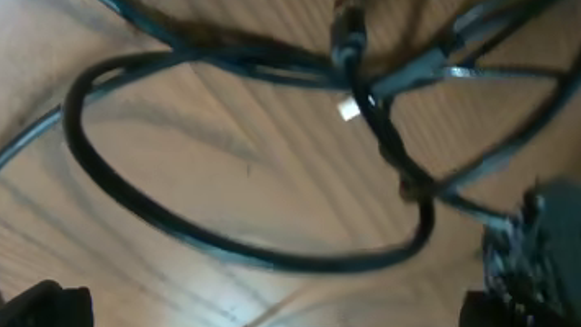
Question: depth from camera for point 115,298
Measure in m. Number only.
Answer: 0.264

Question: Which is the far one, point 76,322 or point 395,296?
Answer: point 395,296

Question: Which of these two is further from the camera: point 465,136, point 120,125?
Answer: point 465,136

